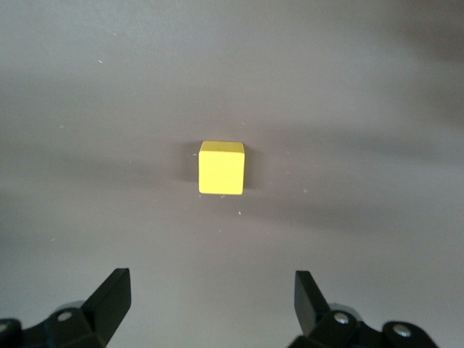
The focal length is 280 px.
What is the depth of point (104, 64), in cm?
32.0
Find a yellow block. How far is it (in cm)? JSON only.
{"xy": [221, 159], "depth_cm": 30.9}
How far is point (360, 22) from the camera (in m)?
0.303
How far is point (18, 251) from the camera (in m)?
0.412
